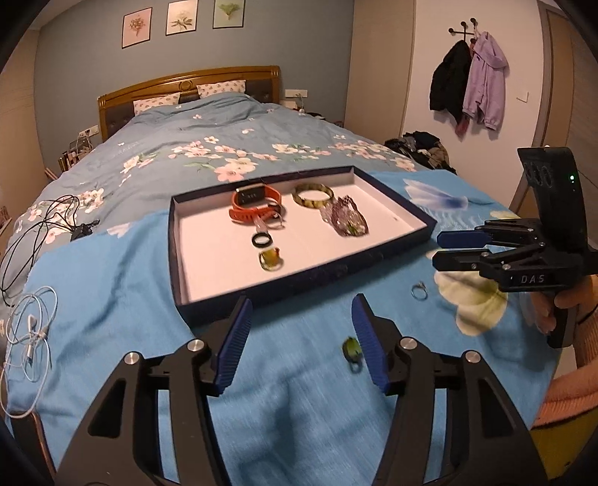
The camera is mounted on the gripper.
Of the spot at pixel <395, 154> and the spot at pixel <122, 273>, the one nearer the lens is the spot at pixel <122, 273>.
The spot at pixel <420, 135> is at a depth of 150.5 cm.
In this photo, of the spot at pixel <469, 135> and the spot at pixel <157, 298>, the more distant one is the spot at pixel <469, 135>.
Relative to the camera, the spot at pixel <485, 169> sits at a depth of 118.7 cm.
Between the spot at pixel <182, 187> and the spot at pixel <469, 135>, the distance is 179.8 cm.
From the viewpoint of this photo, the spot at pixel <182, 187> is 45.8 cm away.
